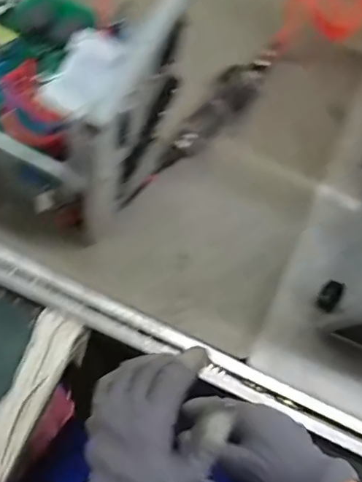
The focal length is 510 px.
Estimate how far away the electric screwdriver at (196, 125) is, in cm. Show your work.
Edge pixels: (277, 43), (120, 207)
Physical span across the line of sight ≈ 30.4 cm
Apparent span = √((277 − 120)² + (207 − 43)²) = 227 px
Depth = focal length × physical span ÷ apparent span = 510 × 30.4 ÷ 227 = 68.3 cm
